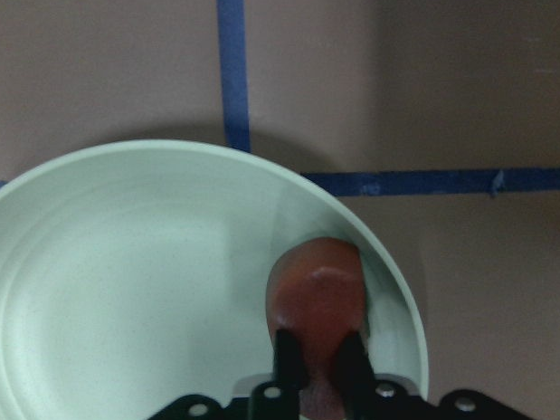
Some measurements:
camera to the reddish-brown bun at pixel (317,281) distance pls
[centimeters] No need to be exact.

15 cm or so.

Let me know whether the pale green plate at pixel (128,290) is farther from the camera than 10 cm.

Yes.

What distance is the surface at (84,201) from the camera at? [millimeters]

That's 161 mm.

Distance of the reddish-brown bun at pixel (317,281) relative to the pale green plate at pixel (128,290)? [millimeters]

84 mm

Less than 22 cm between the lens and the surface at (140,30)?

Yes.

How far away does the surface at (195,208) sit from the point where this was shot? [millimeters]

The camera is 168 mm from the surface at (195,208).

